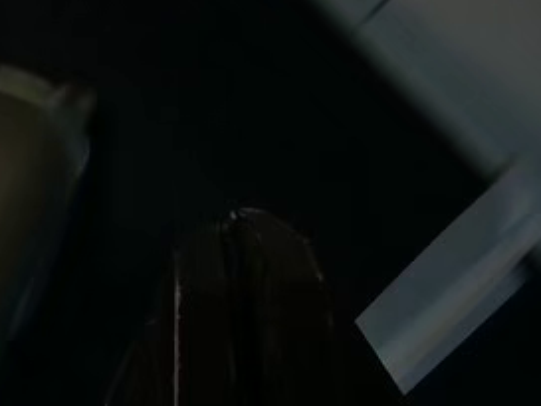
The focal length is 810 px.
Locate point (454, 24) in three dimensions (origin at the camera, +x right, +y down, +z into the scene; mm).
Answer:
(147, -145, 654)

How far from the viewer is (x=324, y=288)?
8.9cm

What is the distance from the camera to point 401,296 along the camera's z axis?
667 millimetres

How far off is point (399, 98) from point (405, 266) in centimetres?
13.5

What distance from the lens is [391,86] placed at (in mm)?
655

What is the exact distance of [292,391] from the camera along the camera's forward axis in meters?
0.076

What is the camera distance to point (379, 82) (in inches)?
25.74

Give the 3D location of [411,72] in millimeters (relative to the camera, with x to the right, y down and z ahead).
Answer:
(112, -106, 655)

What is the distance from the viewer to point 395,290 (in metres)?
0.666

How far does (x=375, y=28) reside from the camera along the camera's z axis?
65.1 centimetres

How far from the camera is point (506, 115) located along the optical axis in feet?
2.164

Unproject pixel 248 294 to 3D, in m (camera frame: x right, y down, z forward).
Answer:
(-0.003, 0.009, 0.086)

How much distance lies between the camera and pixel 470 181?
0.663m
